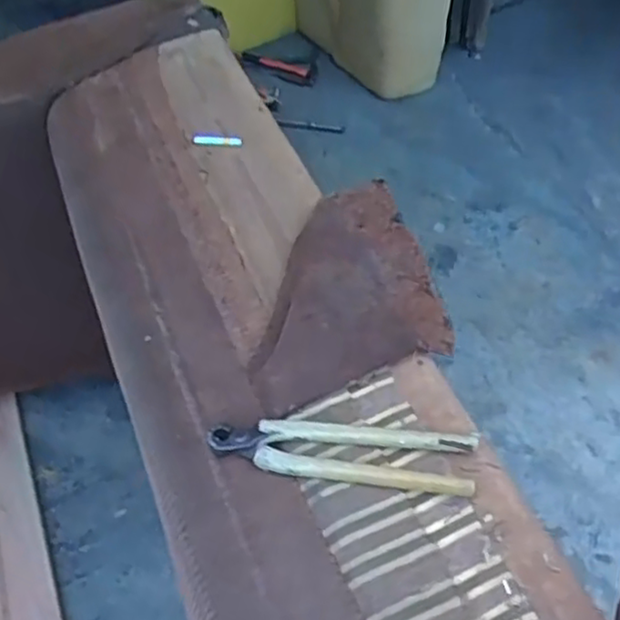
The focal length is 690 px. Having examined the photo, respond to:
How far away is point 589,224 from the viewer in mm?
1742

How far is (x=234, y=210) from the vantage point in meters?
0.759

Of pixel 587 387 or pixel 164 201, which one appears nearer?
pixel 164 201

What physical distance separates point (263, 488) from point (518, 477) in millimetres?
948

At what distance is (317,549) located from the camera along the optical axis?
54.7 cm

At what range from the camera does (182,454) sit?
60.1 cm

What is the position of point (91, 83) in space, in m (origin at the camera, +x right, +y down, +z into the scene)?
(-0.285, -0.296, 0.895)

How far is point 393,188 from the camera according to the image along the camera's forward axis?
1830 mm

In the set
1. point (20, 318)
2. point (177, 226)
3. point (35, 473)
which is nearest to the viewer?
point (177, 226)

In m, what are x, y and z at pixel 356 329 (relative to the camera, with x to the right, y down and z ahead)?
(0.044, 0.018, 0.659)

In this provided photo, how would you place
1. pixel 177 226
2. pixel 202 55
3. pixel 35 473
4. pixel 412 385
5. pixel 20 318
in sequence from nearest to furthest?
pixel 412 385, pixel 177 226, pixel 202 55, pixel 20 318, pixel 35 473

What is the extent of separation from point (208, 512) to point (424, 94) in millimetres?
1703

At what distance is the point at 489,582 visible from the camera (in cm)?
52.5

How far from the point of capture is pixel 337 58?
198.9cm

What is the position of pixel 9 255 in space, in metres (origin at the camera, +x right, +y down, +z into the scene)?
(-0.453, -0.083, 1.040)

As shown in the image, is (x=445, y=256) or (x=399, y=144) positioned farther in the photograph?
(x=399, y=144)

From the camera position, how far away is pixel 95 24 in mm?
919

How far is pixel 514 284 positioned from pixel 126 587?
106.6 cm

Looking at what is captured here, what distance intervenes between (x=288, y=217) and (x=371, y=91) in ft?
4.565

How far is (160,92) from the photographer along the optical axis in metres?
0.874

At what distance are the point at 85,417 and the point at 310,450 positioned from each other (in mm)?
1004

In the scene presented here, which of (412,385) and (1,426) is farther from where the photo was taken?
(1,426)

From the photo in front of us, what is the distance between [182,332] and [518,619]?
38.1 centimetres
